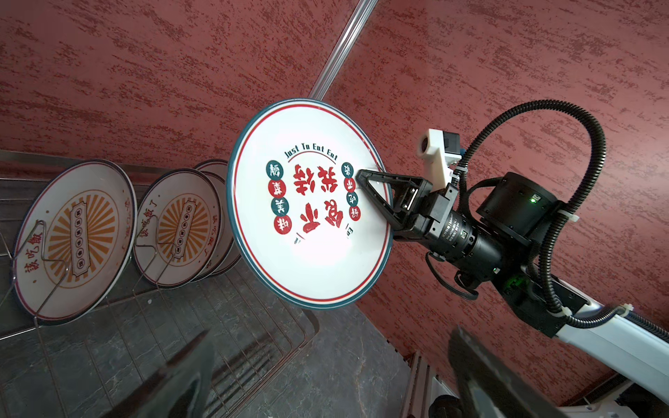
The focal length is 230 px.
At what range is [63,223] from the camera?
0.295 meters

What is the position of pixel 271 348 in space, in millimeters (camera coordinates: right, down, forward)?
(-110, 241, 430)

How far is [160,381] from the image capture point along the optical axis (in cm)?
6.9

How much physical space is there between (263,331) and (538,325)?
41.5 centimetres

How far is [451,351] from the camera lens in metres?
0.093

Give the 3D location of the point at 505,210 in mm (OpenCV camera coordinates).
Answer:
(197, 3, 265)

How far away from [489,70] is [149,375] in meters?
0.879

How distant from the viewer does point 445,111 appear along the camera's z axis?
647 mm

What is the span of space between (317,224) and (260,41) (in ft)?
1.710

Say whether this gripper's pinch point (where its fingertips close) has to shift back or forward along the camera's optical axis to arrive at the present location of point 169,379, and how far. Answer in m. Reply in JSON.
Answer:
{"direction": "back", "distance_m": 0.024}

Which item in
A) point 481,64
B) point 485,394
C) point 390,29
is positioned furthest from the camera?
point 390,29

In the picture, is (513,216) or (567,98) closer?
(513,216)

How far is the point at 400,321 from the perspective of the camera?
71.5 cm

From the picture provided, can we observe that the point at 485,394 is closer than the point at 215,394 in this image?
Yes

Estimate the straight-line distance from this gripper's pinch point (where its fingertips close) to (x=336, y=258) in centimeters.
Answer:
15.8

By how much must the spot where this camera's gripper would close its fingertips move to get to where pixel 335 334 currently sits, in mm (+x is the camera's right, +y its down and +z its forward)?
(8, 229, 459)

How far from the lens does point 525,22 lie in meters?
0.564

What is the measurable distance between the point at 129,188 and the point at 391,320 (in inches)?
27.92

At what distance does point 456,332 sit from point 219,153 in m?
0.723

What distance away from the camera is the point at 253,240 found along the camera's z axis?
0.635 feet

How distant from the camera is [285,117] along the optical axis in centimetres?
23.0

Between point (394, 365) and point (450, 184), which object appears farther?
point (394, 365)

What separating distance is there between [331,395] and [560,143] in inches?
27.92

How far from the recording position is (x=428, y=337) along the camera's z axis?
68.1 cm

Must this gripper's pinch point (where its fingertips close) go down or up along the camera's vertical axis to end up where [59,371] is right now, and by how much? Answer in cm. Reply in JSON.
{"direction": "down", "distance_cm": 11.8}

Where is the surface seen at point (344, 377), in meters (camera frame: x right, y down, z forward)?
(0.025, 0.322, 0.477)

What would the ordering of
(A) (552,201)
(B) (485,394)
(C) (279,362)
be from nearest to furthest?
(B) (485,394)
(A) (552,201)
(C) (279,362)
